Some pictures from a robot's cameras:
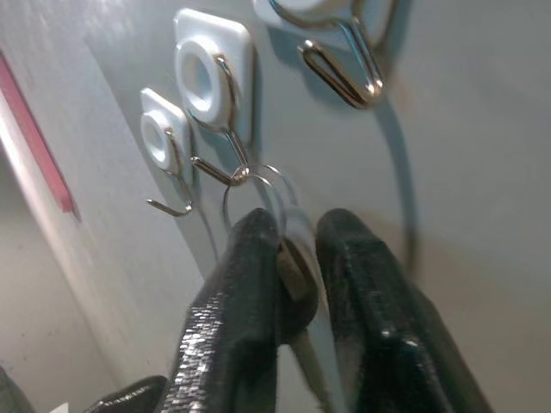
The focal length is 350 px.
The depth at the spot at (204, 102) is 0.131 meters.
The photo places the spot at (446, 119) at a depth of 0.077 meters.
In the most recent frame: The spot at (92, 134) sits 0.296 meters from the camera.
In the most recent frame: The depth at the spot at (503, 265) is 0.080 meters.
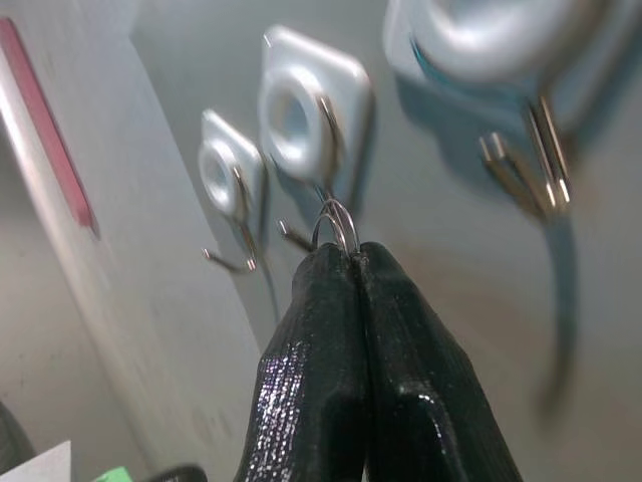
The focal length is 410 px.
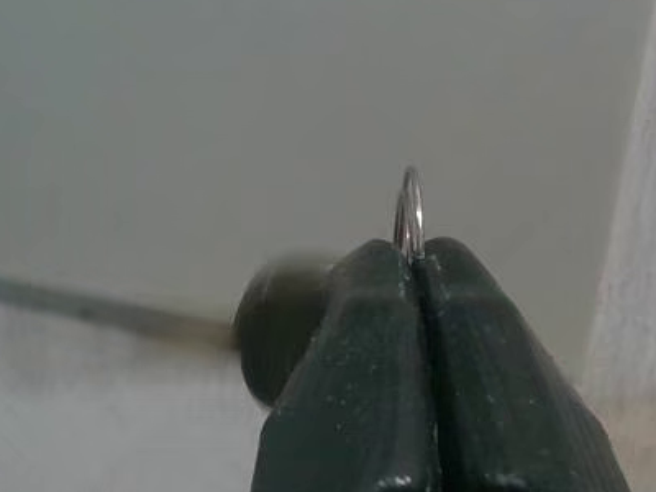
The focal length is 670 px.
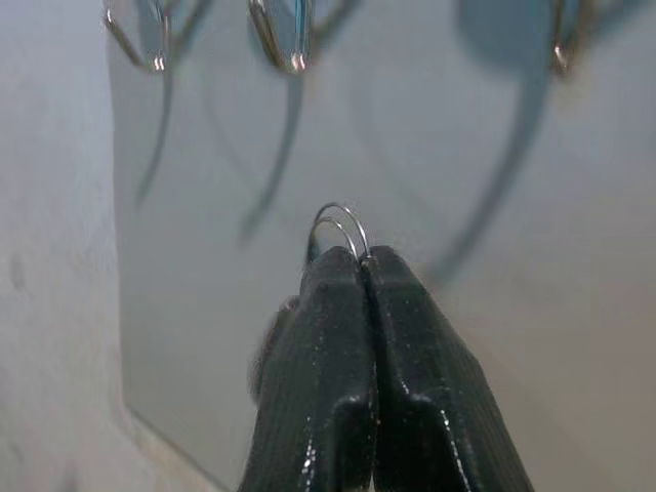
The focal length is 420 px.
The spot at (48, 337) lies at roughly 0.235 meters from the camera.
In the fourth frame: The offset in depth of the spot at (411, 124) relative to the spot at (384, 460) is 0.035 meters.
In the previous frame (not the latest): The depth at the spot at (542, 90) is 0.135 meters.
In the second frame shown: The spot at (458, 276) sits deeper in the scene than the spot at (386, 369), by 0.040 meters.
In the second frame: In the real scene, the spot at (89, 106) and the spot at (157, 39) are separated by 0.180 meters, point to point.
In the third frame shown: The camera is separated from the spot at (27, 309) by 0.190 meters.
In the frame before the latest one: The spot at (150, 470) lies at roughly 0.198 meters from the camera.
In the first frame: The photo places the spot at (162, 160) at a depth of 0.180 meters.
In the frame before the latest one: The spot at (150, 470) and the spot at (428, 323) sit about 0.150 meters from each other.
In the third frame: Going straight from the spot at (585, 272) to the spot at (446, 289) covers 0.081 meters.
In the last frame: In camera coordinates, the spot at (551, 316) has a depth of 0.087 meters.
